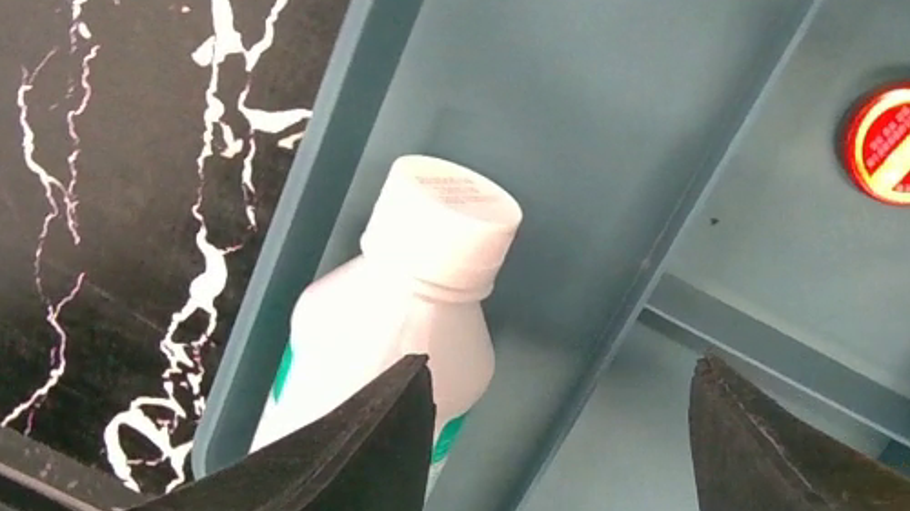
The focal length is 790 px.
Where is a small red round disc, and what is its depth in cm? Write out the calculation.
Location: (907, 140)
Edge pixels: (908, 84), (908, 204)
Size in pixels = 204 - 84 = 120 px
True size ≈ 2.5 cm
Distance = focal length * true size / size in pixels = 790 * 2.5 / 120 = 16.5 cm
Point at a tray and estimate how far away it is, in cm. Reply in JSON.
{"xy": [614, 26], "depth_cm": 17.2}
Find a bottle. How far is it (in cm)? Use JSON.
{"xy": [395, 291], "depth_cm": 16.2}
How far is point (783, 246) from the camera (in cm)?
18.2
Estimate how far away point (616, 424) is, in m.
0.204
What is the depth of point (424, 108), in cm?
18.4
